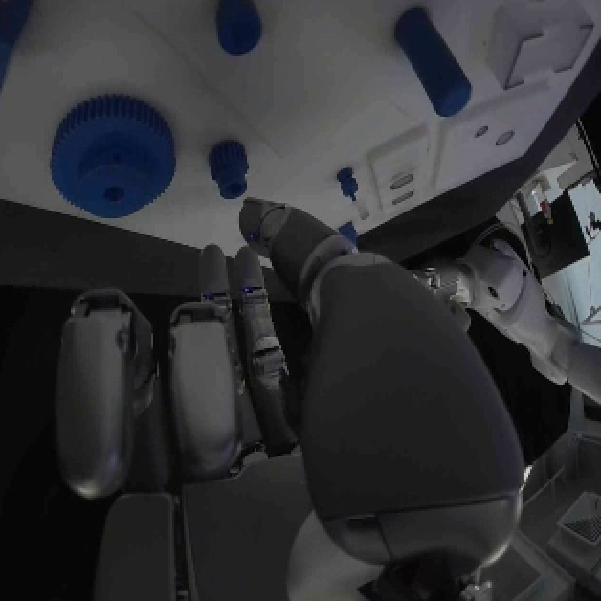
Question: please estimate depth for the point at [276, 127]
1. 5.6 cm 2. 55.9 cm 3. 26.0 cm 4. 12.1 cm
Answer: 4. 12.1 cm

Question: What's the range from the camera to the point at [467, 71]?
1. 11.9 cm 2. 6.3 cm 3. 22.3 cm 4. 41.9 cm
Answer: 1. 11.9 cm

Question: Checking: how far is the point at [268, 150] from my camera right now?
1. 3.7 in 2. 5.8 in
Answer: 2. 5.8 in

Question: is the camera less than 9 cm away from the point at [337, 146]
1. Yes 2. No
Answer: 2. No

